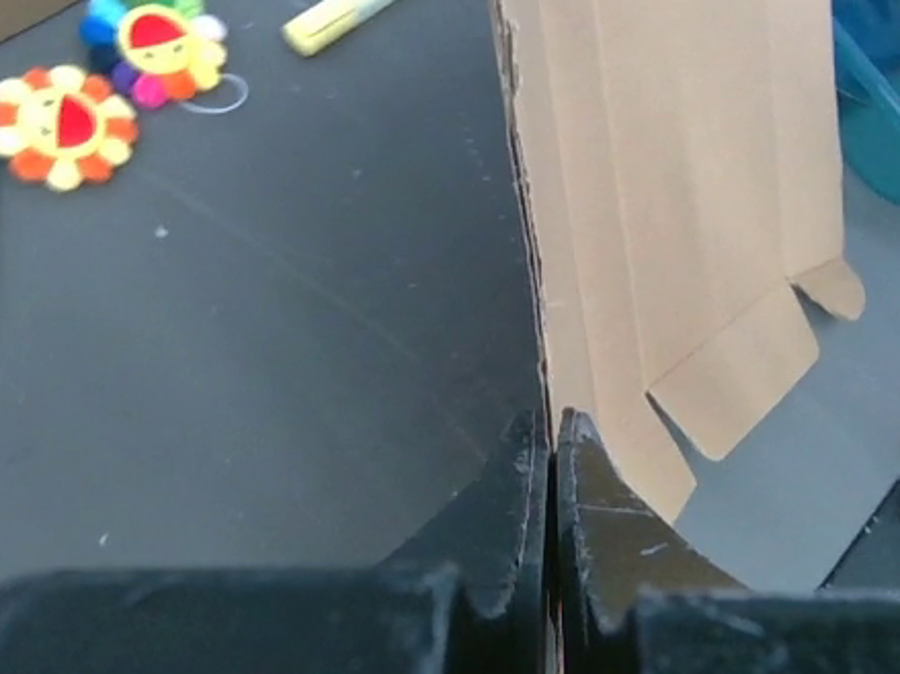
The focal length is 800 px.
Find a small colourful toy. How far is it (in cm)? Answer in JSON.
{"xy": [154, 35], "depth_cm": 44.3}
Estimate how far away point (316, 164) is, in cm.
47.0
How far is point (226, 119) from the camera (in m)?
0.460
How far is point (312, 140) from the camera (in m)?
0.475
